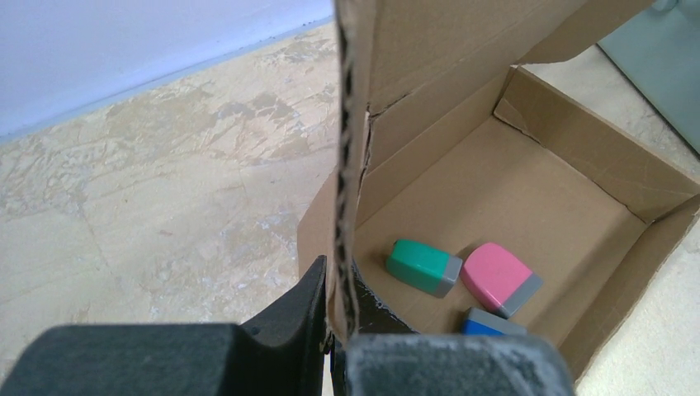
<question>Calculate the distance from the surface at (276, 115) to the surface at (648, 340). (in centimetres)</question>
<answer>They're about 38.7 centimetres apart.</answer>
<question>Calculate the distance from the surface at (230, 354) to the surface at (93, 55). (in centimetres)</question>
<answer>They're about 47.4 centimetres apart.</answer>
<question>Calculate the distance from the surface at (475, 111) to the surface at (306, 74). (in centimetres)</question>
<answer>They're about 20.0 centimetres apart.</answer>
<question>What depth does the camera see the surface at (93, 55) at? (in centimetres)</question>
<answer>38.2 centimetres from the camera.</answer>
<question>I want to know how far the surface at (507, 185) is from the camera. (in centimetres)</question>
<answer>About 33.8 centimetres from the camera.</answer>
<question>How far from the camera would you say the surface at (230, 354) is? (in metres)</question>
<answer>About 0.036 metres from the camera.</answer>
